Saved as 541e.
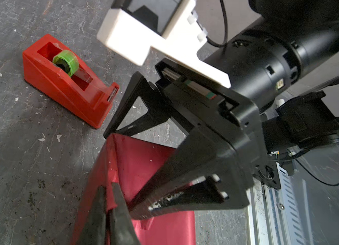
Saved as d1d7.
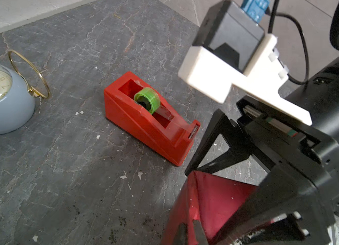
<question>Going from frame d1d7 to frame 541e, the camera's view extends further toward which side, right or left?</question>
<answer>right</answer>
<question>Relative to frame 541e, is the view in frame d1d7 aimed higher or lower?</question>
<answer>higher</answer>
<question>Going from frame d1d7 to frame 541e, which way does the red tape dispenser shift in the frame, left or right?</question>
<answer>left</answer>
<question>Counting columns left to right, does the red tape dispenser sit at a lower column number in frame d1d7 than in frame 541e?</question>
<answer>no</answer>
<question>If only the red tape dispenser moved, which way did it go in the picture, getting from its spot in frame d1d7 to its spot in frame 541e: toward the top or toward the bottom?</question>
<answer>toward the top</answer>
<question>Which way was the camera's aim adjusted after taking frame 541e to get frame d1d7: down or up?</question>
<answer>up</answer>
